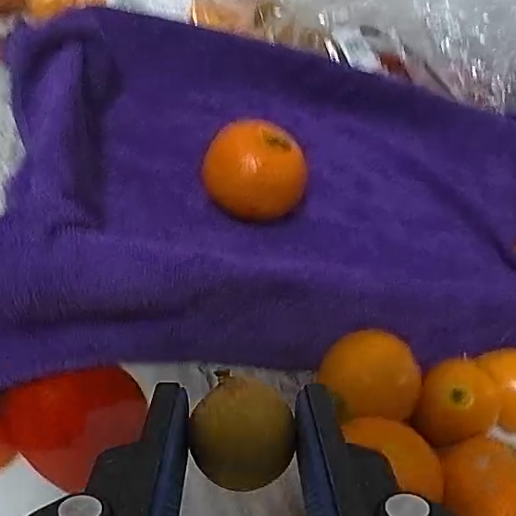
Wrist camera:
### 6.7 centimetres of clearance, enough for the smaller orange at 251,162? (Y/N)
Y

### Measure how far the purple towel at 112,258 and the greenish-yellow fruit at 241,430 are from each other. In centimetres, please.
6.4

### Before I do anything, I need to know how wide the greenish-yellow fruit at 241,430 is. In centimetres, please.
2.2

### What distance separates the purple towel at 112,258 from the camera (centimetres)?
15.1

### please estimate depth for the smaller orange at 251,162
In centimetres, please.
21.9

